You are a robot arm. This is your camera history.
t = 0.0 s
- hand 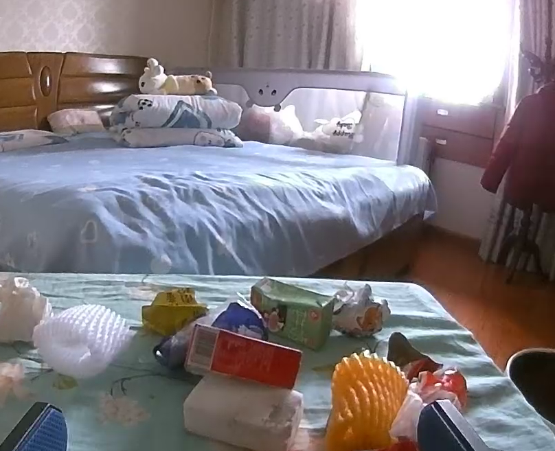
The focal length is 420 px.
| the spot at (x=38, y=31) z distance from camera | 7.1 ft |
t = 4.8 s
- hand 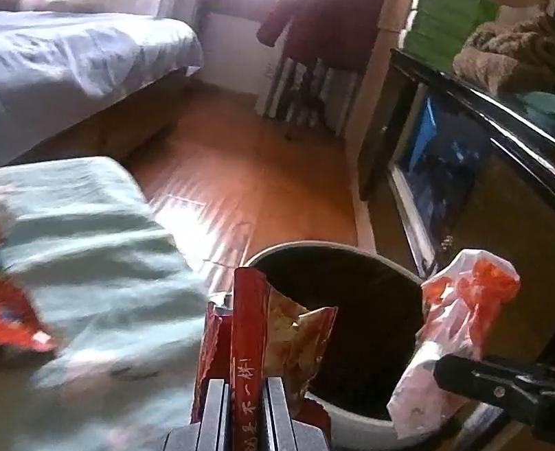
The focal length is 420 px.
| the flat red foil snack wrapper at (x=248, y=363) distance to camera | 0.4 ft |
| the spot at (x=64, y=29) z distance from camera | 3.1 ft |
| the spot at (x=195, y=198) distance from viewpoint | 4.8 ft |
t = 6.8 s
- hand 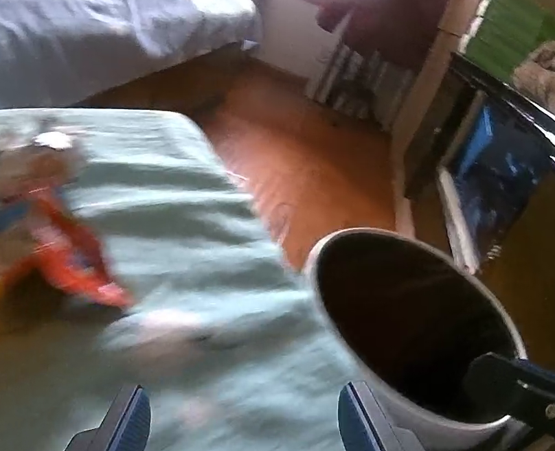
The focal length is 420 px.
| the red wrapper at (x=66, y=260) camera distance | 0.6 ft |
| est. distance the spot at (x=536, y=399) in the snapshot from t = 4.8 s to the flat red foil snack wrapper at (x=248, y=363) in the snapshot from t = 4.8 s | 0.5 ft |
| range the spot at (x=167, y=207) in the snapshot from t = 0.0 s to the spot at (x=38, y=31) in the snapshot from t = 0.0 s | 7.4 ft |
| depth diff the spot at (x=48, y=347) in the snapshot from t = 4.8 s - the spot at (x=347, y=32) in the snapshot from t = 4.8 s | -6.1 ft |
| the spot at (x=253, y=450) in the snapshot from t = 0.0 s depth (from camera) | 0.9 ft |
